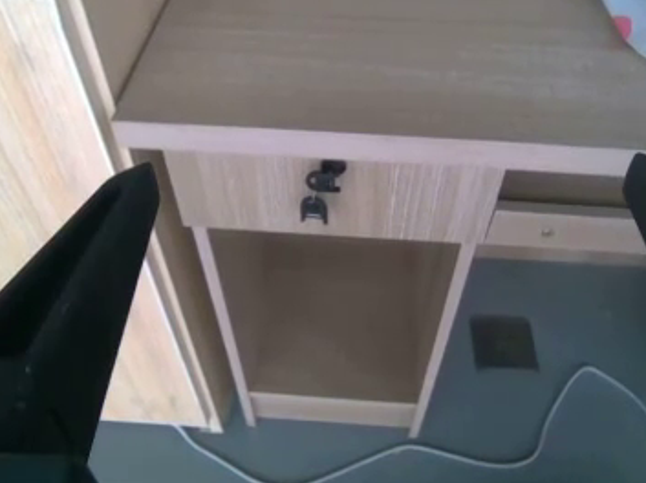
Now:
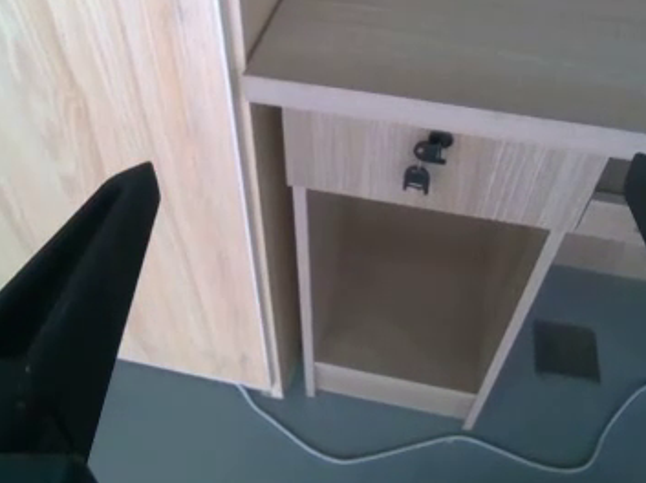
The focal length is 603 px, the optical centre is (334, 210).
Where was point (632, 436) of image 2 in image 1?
[572, 420]
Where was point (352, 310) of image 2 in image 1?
[283, 332]
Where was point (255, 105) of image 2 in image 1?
[133, 150]
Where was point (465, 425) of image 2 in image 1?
[411, 433]
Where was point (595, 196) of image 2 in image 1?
[499, 206]
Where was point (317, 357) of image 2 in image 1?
[251, 387]
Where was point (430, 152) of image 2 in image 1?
[324, 181]
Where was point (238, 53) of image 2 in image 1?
[104, 98]
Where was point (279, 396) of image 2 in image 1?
[217, 430]
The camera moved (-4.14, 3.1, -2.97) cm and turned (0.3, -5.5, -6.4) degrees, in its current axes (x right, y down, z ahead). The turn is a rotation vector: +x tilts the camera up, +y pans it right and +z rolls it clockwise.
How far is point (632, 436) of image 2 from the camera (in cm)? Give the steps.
Same point in image 1: (572, 420)
Lens distortion: small
Without the rotation = (572, 420) rotated by (-0.3, 5.5, 6.4) degrees = (615, 462)
Parallax in y = 462 - 436 = 26 px
Pixels from centre = 462 - 210 = 252 px
Depth = (focal length * move down - pixels from centre * move ahead) / parallax = (603 * 3.1 - 252 * (-2.97)) / 26 = (1869.3 - (-748.44)) / 26 = 2617.74 / 26 = 100.7 cm
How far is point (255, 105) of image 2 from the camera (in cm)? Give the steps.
Same point in image 1: (133, 150)
Lens distortion: small
Without the rotation = (133, 150) rotated by (-0.3, 5.5, 6.4) degrees = (203, 136)
Parallax in x = 203 - 255 = -52 px
Pixels from centre = 203 - 334 = -131 px
Depth = (focal length * move right - pixels from centre * move ahead) / parallax = (603 * (-4.14) - (-131) * (-2.97)) / (-52) = (-2496.42 - 389.07) / (-52) = -2885.49 / (-52) = 55.5 cm
